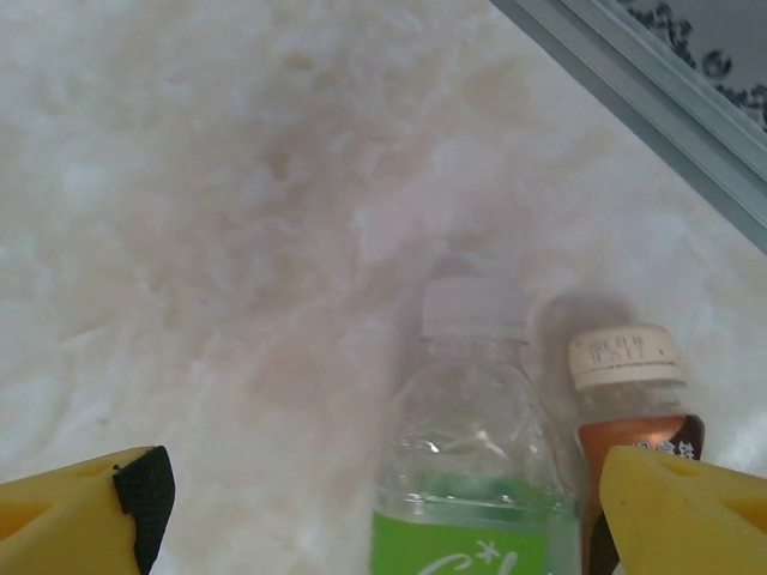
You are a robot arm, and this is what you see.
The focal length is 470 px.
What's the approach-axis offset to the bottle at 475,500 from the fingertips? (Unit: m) 0.011 metres.
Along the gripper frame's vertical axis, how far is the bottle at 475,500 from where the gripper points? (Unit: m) Down 0.021 metres.
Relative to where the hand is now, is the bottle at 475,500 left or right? Right.
